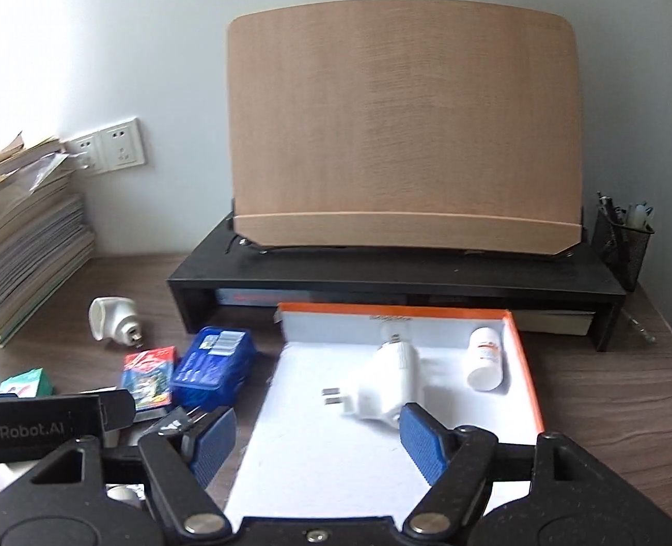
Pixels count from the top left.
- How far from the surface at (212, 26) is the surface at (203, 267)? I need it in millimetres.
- 354 mm
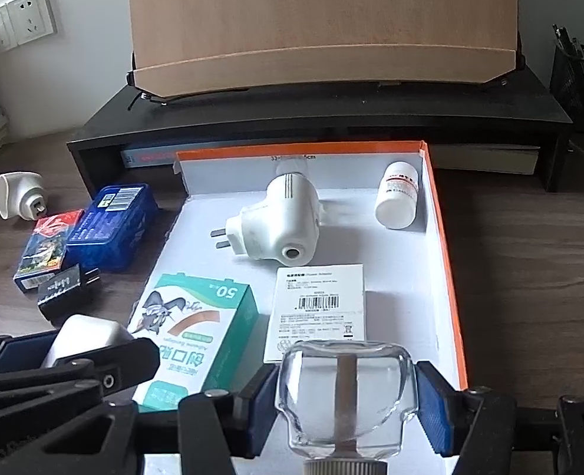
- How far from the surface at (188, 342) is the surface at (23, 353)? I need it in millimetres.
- 107 mm
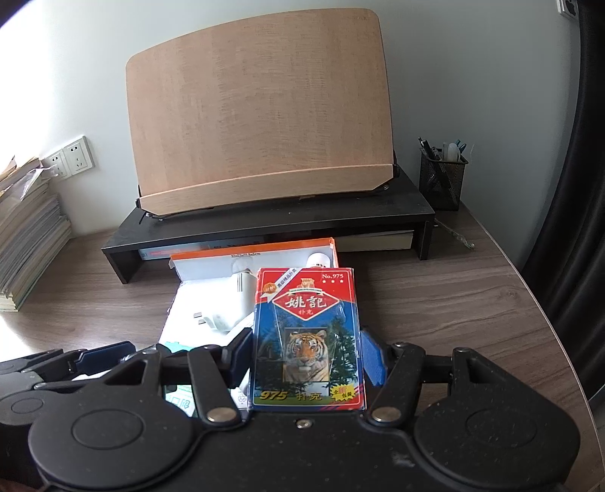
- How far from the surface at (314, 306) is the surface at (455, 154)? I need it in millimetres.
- 406 mm
